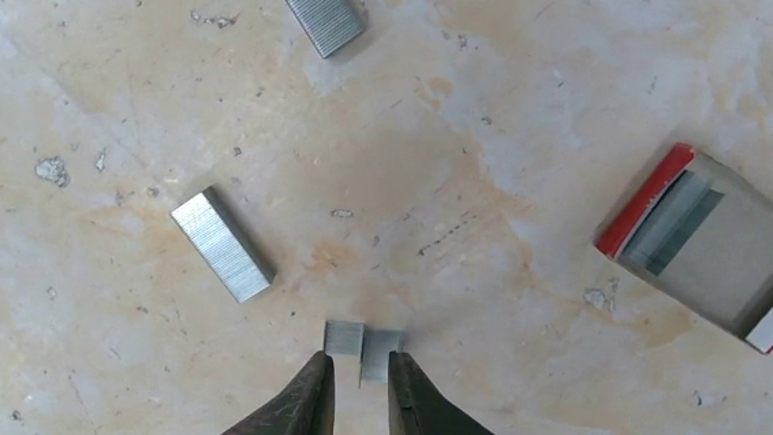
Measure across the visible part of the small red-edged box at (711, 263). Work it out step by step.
True size ≈ 3.9 cm
Endpoints: (686, 304), (756, 192)
Apparent size = √((756 - 686)² + (304 - 192)²) = 132 px
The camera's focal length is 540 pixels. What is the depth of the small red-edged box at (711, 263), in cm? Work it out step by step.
Distance from the camera = focal length × true size / apparent size = 540 × 3.9 / 132 = 16.0 cm
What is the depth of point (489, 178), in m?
0.16
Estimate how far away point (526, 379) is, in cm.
18.4
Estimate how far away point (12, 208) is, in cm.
15.8
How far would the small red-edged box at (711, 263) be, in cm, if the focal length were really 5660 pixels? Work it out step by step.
Distance from the camera = focal length × true size / apparent size = 5660 × 3.9 / 132 = 167.2 cm
